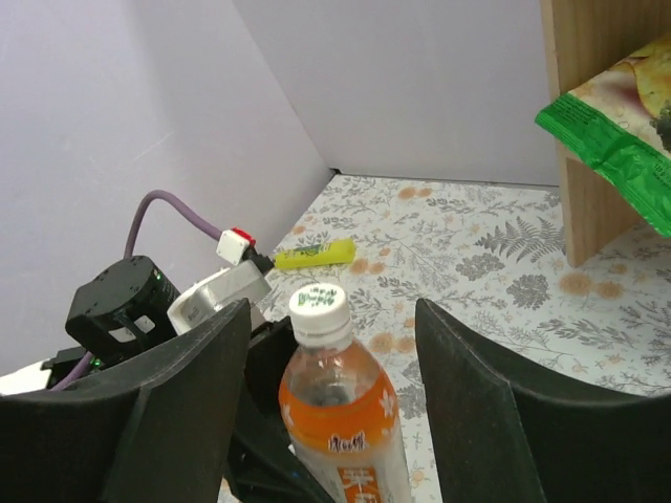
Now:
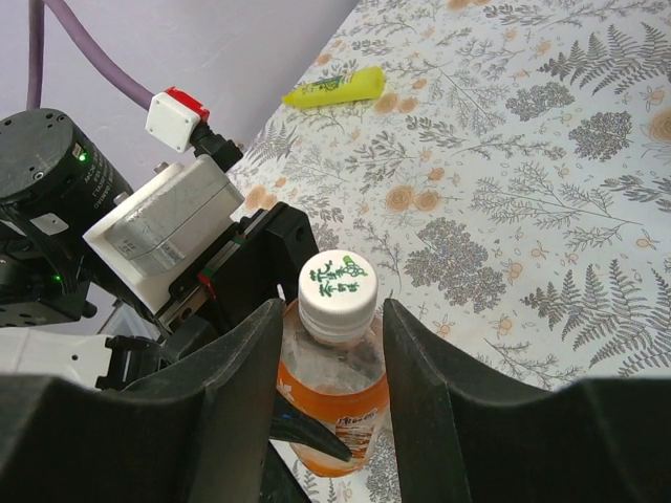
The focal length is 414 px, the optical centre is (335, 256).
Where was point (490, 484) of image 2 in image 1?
on the gripper
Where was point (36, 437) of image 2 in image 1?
on the gripper
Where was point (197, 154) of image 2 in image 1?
moved
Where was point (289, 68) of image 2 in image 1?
[268, 236]
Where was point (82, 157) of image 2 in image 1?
moved
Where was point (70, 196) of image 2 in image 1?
moved
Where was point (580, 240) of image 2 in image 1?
hidden
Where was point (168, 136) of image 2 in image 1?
moved
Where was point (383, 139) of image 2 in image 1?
[360, 295]
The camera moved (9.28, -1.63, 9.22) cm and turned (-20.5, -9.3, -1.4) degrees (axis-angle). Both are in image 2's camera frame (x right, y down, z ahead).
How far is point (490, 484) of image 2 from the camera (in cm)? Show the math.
In image 1: it moves with the camera, so can't triangulate
Estimated depth ≈ 5.4 cm
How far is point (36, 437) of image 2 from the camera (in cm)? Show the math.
In image 1: it moves with the camera, so can't triangulate
Estimated depth ≈ 3.3 cm
